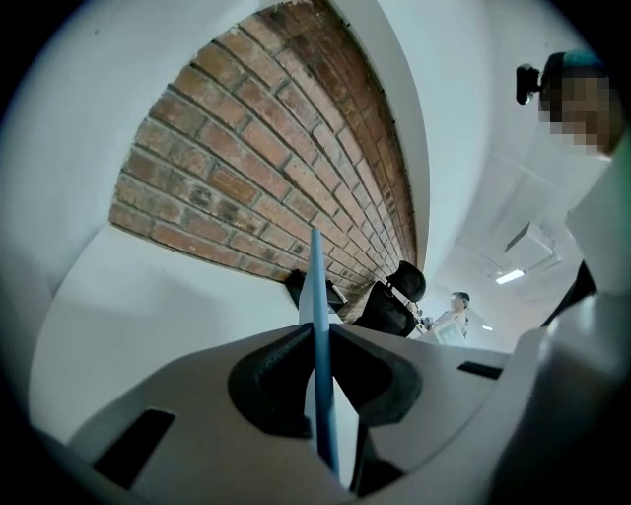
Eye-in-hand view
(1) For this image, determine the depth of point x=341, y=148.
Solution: 378 millimetres.
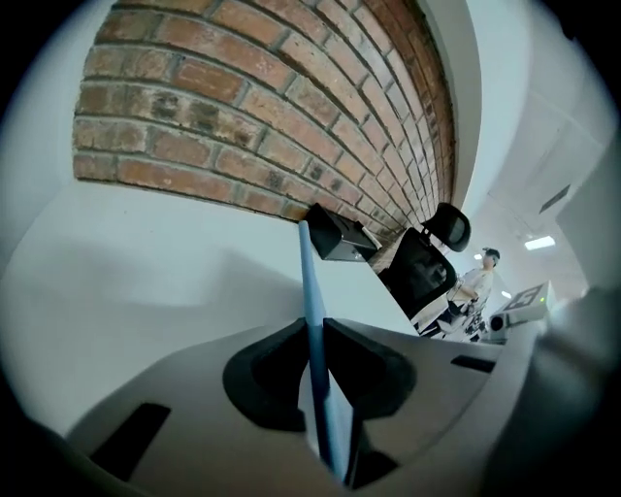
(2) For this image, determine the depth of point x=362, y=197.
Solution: 480 millimetres.
